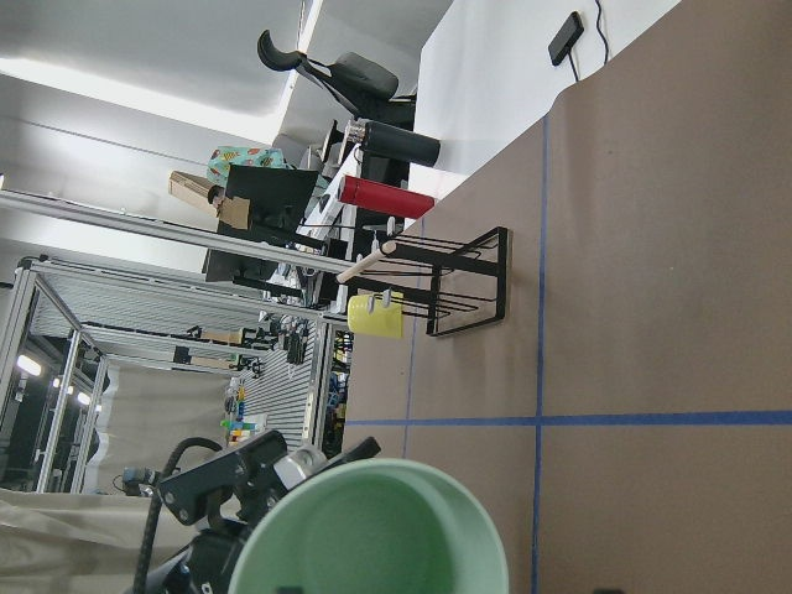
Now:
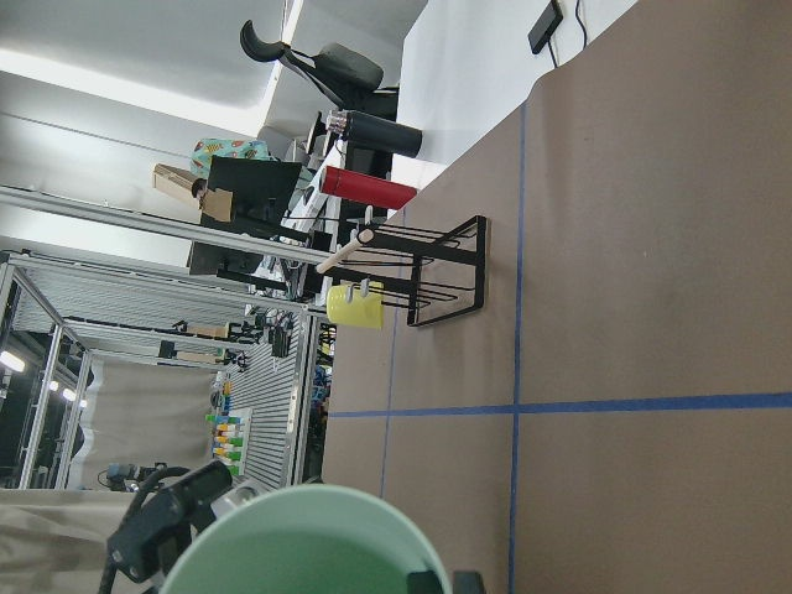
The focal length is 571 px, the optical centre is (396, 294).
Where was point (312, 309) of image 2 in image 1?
[328, 317]
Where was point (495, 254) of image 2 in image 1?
[516, 265]
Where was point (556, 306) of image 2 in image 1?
[579, 318]
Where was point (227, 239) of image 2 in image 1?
[244, 247]
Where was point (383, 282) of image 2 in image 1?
[402, 292]
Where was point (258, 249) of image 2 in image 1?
[275, 257]
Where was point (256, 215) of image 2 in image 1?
[273, 223]
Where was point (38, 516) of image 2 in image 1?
[58, 520]
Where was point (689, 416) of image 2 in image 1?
[718, 431]
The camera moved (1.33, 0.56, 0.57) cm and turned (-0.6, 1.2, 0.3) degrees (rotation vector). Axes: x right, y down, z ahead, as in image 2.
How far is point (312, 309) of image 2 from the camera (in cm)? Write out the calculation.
Match in image 1: (328, 317)
Lens distortion: small
With the camera's turn undone = (328, 317) rotated by (0.6, -1.2, -0.3) degrees = (316, 311)
Disparity in x = 316 - 312 = 4 px, too small to triangulate
Estimated depth: about 200.7 cm
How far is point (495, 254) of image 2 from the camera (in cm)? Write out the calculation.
Match in image 1: (516, 265)
Lens distortion: small
With the camera's turn undone = (516, 265) rotated by (0.6, -1.2, -0.3) degrees = (503, 259)
Disparity in x = 503 - 495 = 8 px, too small to triangulate
Estimated depth: about 76.0 cm
